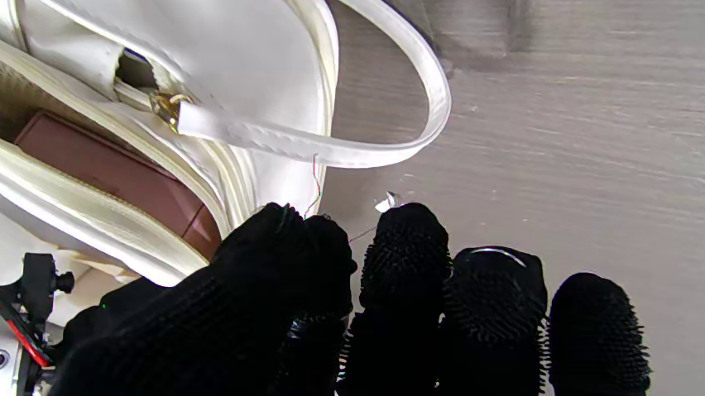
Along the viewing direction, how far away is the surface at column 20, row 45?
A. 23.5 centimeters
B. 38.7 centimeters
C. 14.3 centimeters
C.
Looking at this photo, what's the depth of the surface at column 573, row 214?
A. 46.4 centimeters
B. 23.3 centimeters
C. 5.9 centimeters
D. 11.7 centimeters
B.
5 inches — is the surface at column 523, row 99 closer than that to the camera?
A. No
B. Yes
A.
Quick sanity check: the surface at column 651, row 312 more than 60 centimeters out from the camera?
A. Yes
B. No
B.
